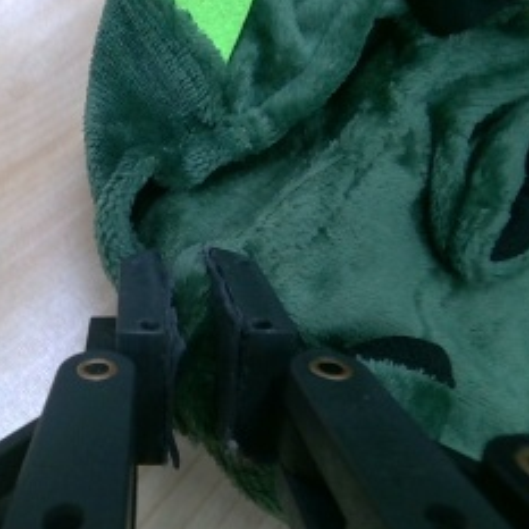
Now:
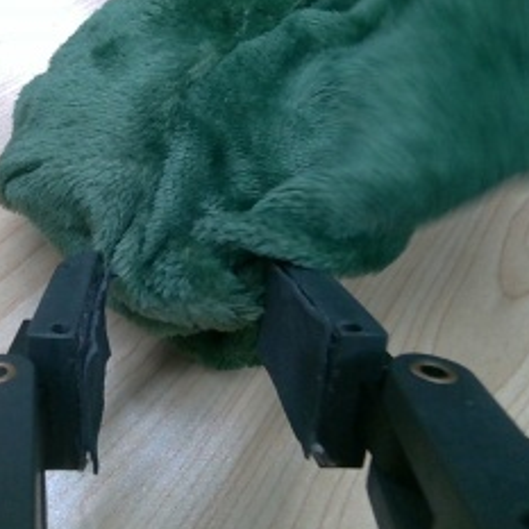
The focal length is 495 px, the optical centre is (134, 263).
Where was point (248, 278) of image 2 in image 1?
moved
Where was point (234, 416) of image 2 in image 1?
out of view
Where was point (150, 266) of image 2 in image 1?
moved
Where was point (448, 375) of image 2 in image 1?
on the gripper
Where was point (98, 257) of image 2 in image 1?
on the gripper
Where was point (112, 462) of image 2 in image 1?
out of view
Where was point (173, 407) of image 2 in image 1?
out of view
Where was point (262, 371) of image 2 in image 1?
out of view
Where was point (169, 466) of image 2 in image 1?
out of view
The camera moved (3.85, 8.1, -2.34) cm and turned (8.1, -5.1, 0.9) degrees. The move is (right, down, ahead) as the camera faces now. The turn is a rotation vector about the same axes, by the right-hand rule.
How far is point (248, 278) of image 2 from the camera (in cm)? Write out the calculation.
In image 1: it moved, so can't triangulate
Estimated depth: about 9.3 cm
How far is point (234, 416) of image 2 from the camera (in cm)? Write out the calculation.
In image 1: out of view, so can't triangulate
Estimated depth: about 13.4 cm
